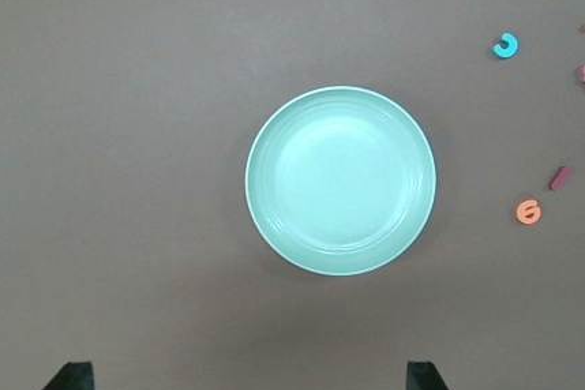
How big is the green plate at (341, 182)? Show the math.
True size ≈ 19.8 cm
Opposite edges: (273, 248), (408, 113)
Size in pixels = sqrt((408 - 273)^2 + (248 - 113)^2) = 191 px
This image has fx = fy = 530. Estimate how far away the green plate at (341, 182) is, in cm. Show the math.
Distance = focal length * true size / size in pixels = 530 * 19.8 / 191 = 54.9 cm
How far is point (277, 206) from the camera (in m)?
0.565
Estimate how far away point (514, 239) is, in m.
0.573
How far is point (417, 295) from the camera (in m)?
0.581
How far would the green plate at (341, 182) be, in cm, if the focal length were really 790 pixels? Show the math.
Distance = focal length * true size / size in pixels = 790 * 19.8 / 191 = 81.9 cm
